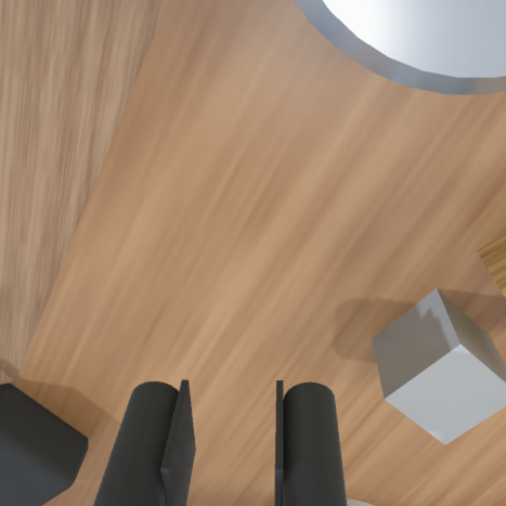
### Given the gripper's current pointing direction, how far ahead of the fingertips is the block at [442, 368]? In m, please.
0.017 m.

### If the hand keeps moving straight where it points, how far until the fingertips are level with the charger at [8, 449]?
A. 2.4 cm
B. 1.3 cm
A

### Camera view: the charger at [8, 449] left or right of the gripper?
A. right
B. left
B

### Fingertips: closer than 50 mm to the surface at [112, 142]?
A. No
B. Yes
A

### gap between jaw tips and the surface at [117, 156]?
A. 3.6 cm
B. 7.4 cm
B

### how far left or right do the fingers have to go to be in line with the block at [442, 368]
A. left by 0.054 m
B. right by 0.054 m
B

